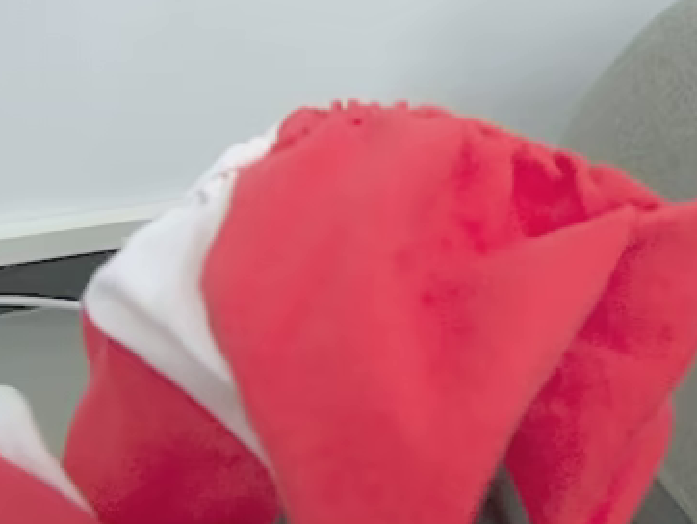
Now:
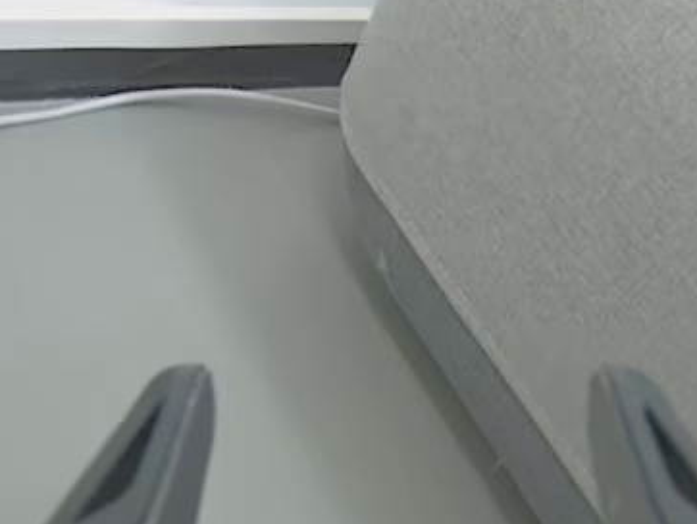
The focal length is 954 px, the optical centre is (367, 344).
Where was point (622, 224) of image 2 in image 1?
out of view
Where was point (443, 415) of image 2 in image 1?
out of view
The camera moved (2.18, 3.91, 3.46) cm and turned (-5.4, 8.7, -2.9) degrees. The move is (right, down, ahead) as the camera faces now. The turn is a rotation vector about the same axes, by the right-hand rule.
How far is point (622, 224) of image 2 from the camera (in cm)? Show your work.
Same point in image 1: out of view, so can't triangulate
Depth by eye: about 41.4 cm
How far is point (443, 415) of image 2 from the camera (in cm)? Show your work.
Same point in image 1: out of view, so can't triangulate
Depth by eye: about 60.6 cm
